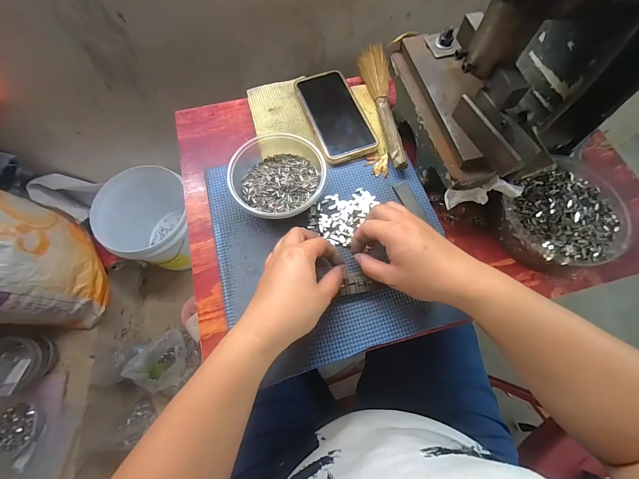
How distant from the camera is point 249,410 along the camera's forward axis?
10.27 inches

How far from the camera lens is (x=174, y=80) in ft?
2.03

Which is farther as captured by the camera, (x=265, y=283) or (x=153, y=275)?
(x=153, y=275)

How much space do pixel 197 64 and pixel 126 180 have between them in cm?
50.4

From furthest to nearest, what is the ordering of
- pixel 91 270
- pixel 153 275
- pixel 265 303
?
pixel 153 275
pixel 91 270
pixel 265 303

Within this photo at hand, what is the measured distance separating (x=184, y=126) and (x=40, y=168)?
707 millimetres

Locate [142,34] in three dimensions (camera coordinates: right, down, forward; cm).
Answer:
(-32.1, -37.3, 53.1)

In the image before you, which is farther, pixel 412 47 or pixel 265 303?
pixel 412 47

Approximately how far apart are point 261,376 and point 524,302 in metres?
0.23

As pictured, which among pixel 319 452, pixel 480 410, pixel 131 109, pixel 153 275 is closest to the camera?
pixel 319 452

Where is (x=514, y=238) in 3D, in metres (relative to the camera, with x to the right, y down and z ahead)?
(0.227, -0.002, 0.340)

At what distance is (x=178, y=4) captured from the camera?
0.52 metres

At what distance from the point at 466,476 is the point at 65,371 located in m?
1.00

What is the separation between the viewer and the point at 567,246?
0.33 meters

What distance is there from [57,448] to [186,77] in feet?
3.10

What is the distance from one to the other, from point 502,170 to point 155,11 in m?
0.61

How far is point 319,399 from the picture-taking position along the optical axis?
48.0 centimetres

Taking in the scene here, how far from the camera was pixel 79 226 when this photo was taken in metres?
0.78

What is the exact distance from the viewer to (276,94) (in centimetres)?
44.9

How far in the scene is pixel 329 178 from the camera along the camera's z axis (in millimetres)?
391

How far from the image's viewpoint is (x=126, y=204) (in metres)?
0.93

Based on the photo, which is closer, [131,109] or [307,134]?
[307,134]

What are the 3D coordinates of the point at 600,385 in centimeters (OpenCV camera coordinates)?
(23.3, 12.1, 24.3)
